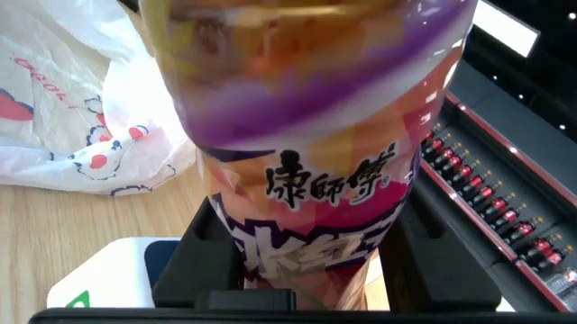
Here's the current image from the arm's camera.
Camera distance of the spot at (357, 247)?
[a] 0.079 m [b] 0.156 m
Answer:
a
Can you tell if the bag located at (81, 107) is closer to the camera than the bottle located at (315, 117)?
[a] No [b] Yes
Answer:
a
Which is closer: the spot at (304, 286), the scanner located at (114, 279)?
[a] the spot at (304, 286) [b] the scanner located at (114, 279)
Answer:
a
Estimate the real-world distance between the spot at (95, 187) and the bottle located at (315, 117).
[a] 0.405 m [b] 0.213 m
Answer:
b
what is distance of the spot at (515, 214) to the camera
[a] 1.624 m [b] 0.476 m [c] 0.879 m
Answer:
a
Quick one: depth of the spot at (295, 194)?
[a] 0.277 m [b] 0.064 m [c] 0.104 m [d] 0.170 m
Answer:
b
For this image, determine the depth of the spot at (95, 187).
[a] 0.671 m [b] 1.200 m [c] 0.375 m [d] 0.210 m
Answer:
d
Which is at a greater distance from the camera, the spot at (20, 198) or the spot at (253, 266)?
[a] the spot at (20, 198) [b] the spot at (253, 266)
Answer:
a
